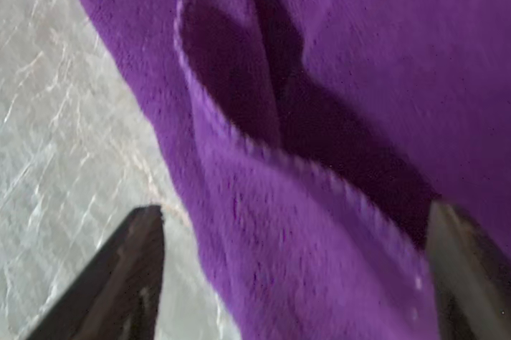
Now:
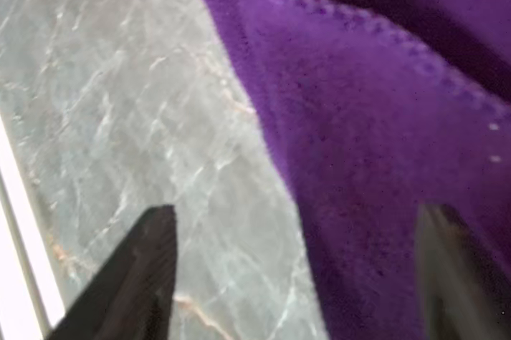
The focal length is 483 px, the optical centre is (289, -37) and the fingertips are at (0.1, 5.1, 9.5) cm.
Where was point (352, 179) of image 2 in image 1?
[292, 298]
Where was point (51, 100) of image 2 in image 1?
out of view
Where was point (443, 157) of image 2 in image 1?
[372, 283]
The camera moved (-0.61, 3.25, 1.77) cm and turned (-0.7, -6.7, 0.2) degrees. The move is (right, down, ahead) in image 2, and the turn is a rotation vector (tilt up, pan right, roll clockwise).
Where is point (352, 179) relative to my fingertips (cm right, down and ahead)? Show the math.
In image 1: (292, 298)
Lens distortion: small, but non-square pixels can throw off triangulation
Estimated depth ≈ 11.7 cm
Right of the camera ≈ 1.5 cm
Down from the camera ≈ 4.9 cm
Offset = (right, down, depth) − fingertips = (1.5, 4.9, 11.7) − (0.1, 5.1, 9.5) = (1.4, -0.2, 2.2) cm
Between the fingers? no
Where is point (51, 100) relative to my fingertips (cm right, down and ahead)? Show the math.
In image 1: out of view, so can't triangulate
Estimated depth ≈ 18.7 cm
Right of the camera ≈ -9.2 cm
Down from the camera ≈ 5.0 cm
Offset = (right, down, depth) − fingertips = (-9.2, 5.0, 18.7) − (0.1, 5.1, 9.5) = (-9.3, -0.1, 9.2) cm
Between the fingers? no
